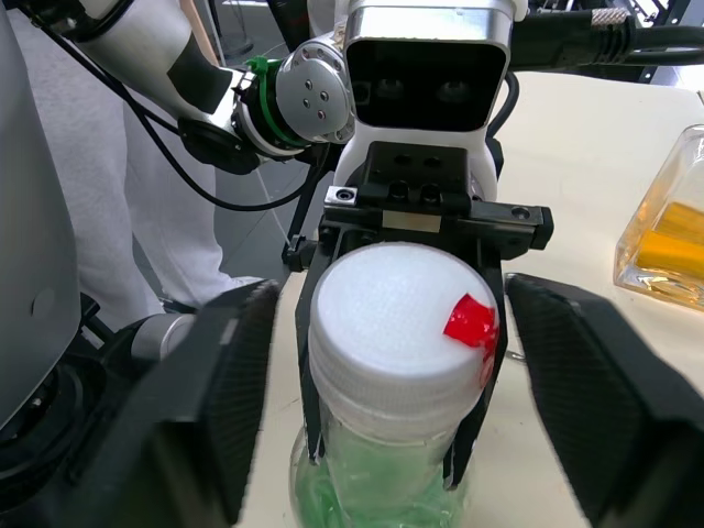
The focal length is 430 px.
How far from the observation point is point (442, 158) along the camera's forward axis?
0.139 metres

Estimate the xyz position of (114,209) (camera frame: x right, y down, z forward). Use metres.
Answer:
(-0.428, -0.092, 0.774)

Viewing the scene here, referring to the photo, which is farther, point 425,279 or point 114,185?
point 114,185

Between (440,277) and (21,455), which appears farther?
(21,455)

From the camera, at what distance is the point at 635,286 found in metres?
0.324

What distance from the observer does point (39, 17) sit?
0.248 m

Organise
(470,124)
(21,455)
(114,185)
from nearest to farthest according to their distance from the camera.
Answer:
(470,124) < (21,455) < (114,185)

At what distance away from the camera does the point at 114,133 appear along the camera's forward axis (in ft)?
2.377

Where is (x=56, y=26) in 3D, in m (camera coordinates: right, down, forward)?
(-0.175, -0.139, 0.253)

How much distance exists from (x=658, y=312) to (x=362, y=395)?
0.318 meters

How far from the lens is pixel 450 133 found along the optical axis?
5.30 inches

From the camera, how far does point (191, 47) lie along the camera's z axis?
0.972 feet

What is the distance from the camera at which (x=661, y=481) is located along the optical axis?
0.201 feet

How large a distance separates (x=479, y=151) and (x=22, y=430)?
0.370 meters

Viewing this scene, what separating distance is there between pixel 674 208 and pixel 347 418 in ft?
0.992

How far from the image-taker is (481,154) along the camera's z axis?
0.496ft

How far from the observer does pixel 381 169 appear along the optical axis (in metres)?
0.136

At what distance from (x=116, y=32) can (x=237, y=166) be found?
0.118m

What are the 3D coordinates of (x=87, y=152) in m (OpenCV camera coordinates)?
(-0.427, -0.175, 0.690)

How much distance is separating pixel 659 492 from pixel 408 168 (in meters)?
0.100

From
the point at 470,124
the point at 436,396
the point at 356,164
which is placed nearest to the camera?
the point at 436,396

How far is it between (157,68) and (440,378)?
296 mm

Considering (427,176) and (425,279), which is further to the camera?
(427,176)
